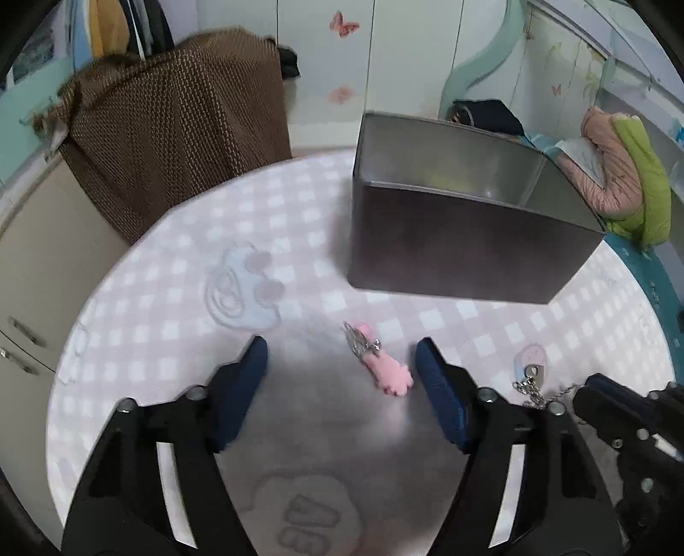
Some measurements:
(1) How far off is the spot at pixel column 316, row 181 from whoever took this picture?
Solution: 21.0 cm
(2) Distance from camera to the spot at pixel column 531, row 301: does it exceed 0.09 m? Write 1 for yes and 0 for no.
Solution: 1
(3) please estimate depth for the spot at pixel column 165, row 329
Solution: 12.5 cm
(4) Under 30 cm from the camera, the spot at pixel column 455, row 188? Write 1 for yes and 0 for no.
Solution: 1
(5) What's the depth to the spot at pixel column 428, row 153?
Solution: 16.5 cm
